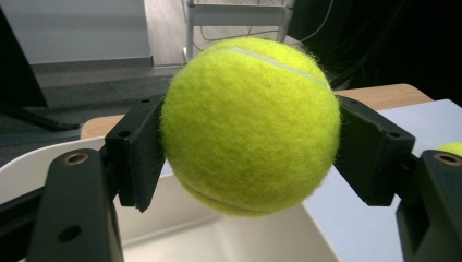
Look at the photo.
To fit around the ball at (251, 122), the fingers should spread 3 in.
